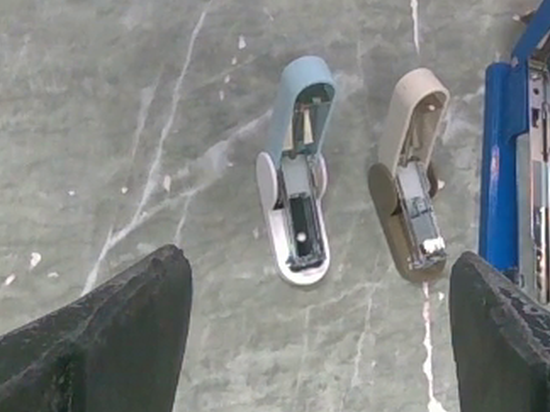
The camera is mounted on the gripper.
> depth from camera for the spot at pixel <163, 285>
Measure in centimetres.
About 12.9 cm.
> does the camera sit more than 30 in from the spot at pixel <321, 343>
No.
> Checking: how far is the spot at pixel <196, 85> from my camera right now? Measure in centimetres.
About 36.5 cm.
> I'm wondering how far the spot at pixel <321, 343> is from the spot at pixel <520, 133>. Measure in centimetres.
About 15.6 cm.
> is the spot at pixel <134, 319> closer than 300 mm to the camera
Yes.
